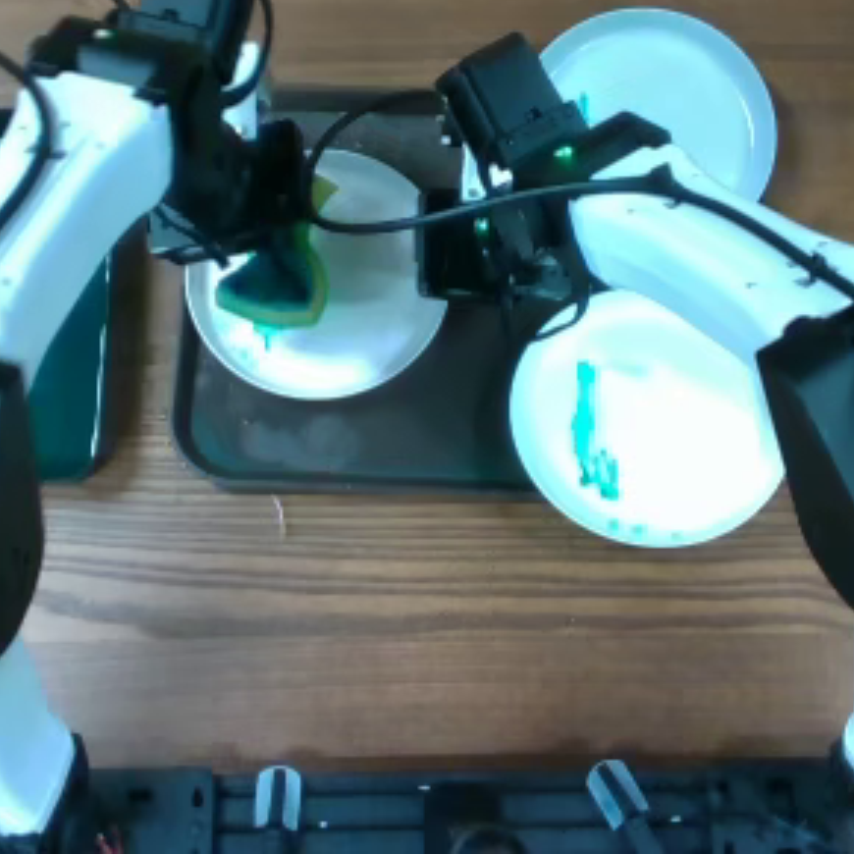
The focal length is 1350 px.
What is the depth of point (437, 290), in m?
0.83
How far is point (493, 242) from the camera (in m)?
0.80
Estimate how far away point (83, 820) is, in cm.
70.5
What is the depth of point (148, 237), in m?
0.80
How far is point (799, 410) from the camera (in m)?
0.49
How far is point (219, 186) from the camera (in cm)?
73.3
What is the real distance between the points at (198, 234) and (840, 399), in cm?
41.9
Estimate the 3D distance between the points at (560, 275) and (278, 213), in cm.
19.4
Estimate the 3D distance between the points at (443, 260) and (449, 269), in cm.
0.7
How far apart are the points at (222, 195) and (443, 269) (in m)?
0.16
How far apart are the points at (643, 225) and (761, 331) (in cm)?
10.0
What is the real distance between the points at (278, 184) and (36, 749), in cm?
33.3
